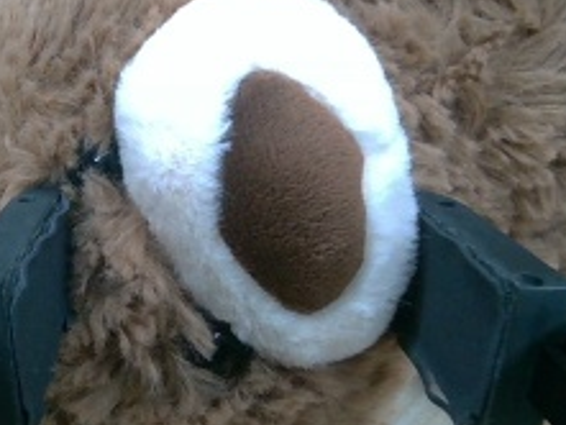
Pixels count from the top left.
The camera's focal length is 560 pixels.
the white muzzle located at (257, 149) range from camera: 82 mm
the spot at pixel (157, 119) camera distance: 80 mm
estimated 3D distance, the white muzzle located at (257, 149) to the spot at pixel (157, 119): 15 mm
